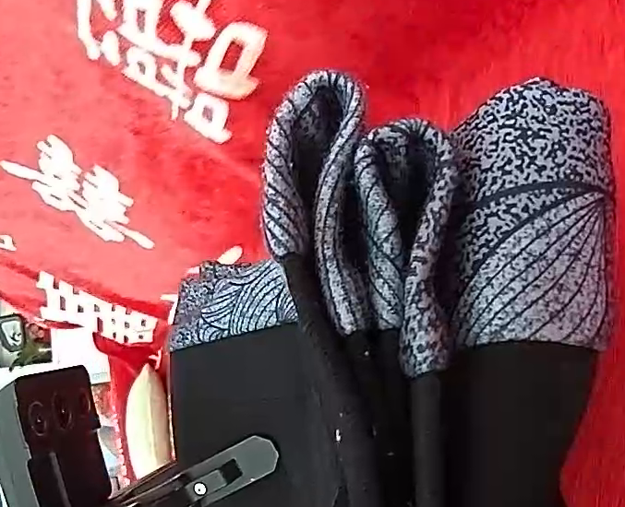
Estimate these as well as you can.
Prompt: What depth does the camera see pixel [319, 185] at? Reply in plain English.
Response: From where the picture was taken, pixel [319, 185] is about 0.105 metres away.

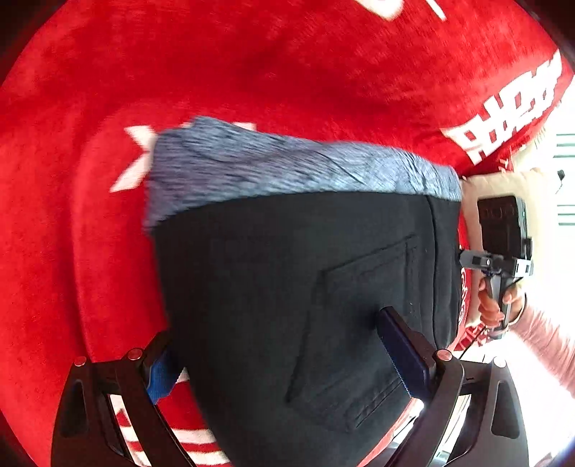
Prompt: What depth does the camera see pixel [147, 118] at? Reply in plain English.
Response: From where the picture was taken, pixel [147, 118] is about 0.103 metres away.

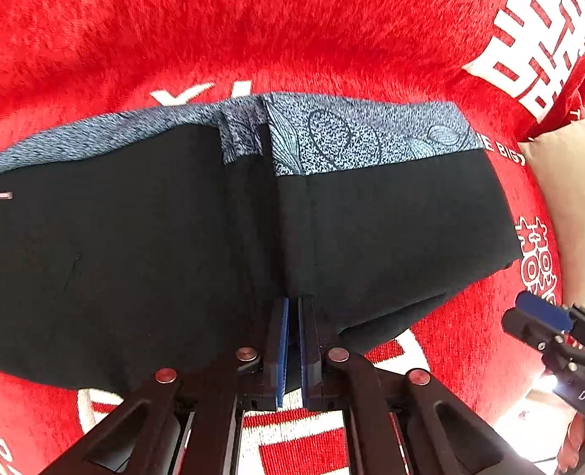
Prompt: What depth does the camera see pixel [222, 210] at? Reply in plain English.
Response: From where the picture was taken, pixel [222, 210] is about 0.154 metres away.

